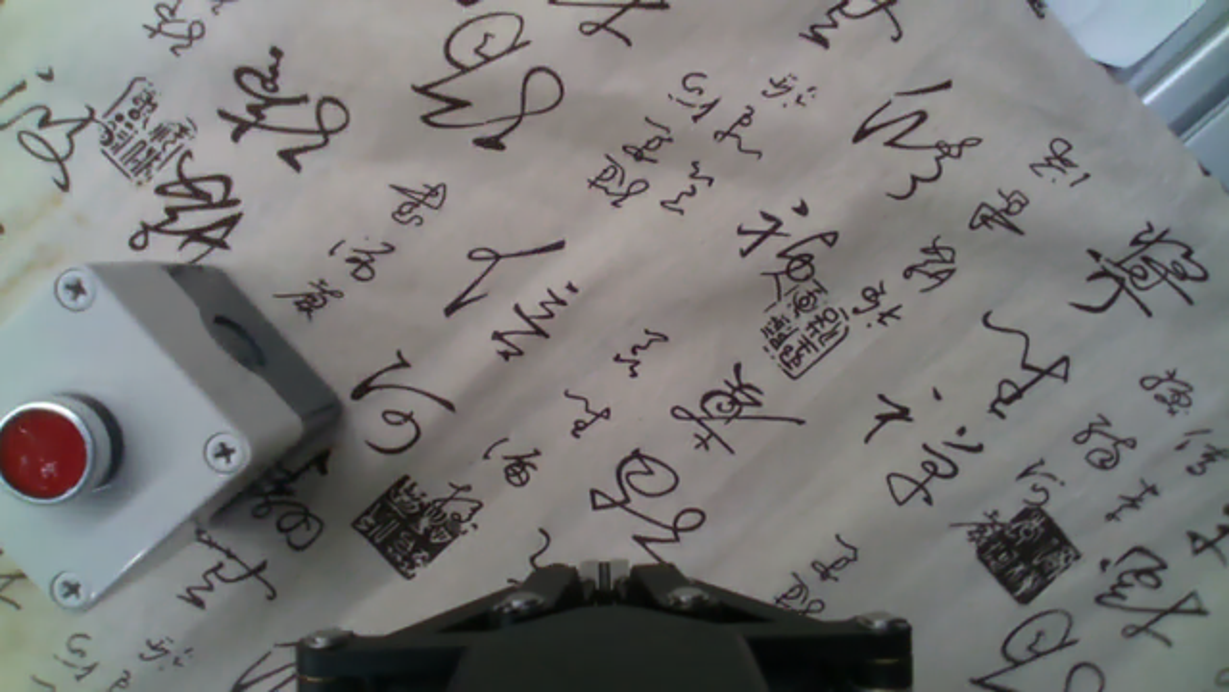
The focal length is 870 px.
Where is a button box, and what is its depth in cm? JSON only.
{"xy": [133, 433], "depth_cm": 23.9}
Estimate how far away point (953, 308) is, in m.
0.32
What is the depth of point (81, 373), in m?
0.24
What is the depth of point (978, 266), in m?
0.32
